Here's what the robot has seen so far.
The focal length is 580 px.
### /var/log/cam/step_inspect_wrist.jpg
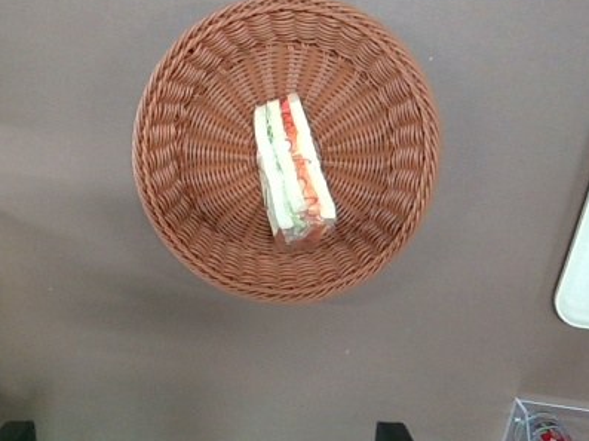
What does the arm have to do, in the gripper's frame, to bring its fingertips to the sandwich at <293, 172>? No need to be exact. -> Should be 5 cm to the right, 6 cm up and 36 cm forward.
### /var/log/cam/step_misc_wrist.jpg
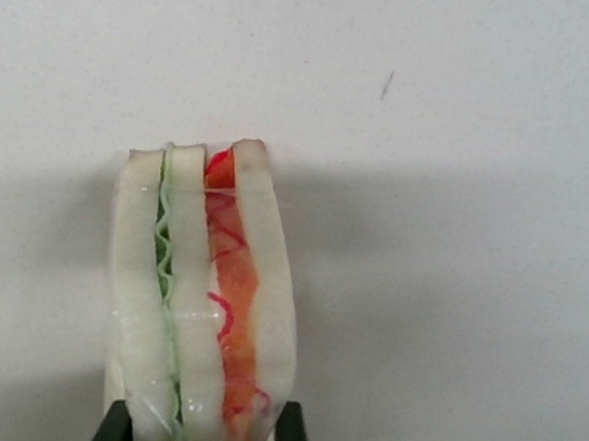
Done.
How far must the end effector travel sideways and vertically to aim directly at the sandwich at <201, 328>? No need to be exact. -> The offset is 0 cm to the left and 3 cm up.
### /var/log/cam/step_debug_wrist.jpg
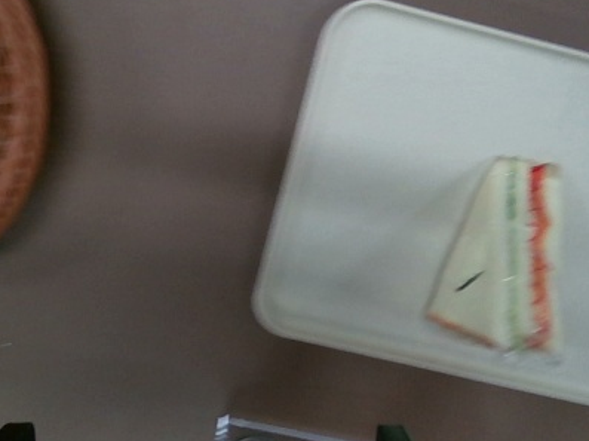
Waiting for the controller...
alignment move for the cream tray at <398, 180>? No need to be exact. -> The move is 12 cm to the right and 6 cm up.
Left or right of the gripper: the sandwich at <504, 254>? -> The sandwich at <504, 254>? right.
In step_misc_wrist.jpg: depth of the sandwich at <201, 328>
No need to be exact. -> About 14 cm from the camera.
